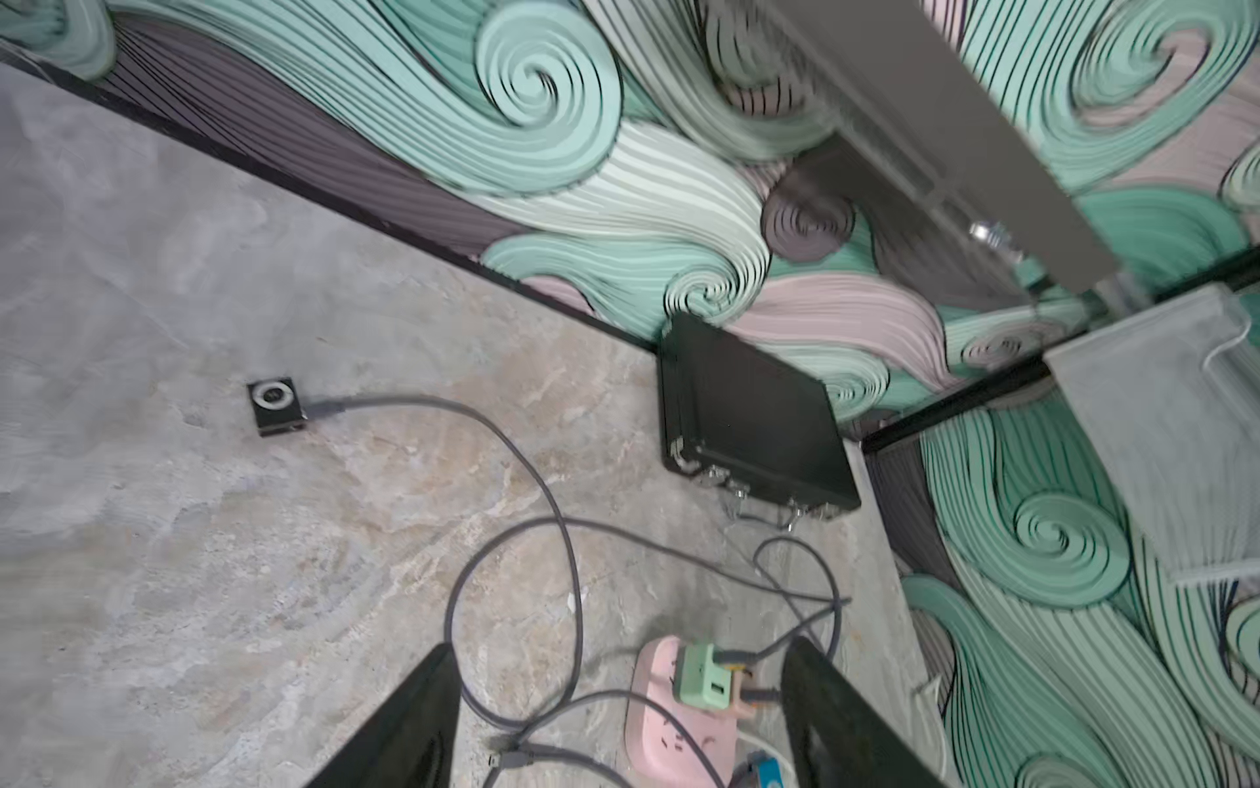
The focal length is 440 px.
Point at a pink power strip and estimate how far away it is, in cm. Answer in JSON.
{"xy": [662, 759], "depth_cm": 34.8}
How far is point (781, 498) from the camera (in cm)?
56.8
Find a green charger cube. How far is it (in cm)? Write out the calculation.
Position in the image: (702, 679)
Edges: (677, 673), (732, 679)
Size in the image = √((732 - 677)² + (679 - 673)²) = 55 px
True size ≈ 4.5 cm
Depth = focal length · true size / size in the image = 440 · 4.5 / 55 = 36.0 cm
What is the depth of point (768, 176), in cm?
46.7
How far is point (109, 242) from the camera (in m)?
0.33
